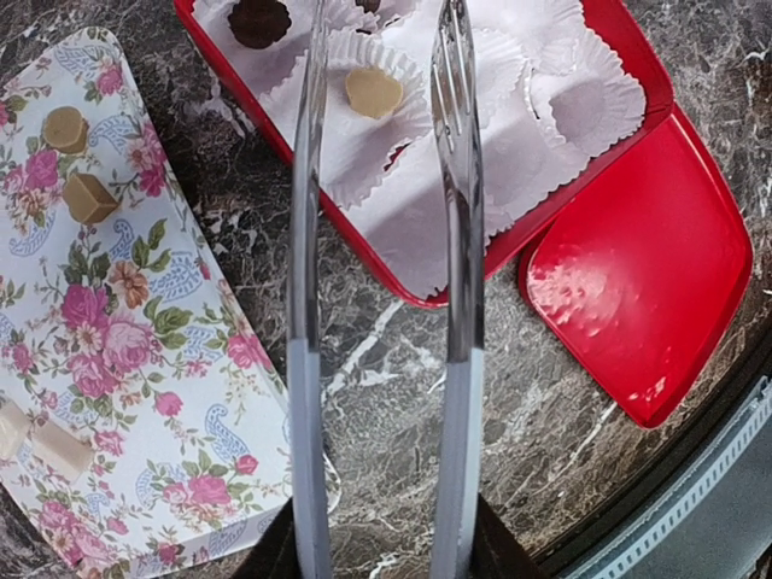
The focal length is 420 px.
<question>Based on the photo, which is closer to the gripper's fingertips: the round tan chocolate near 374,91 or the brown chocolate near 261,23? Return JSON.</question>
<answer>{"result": "round tan chocolate"}</answer>
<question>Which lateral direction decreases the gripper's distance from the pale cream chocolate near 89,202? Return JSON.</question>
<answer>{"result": "left"}</answer>
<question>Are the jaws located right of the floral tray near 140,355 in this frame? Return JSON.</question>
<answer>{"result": true}</answer>
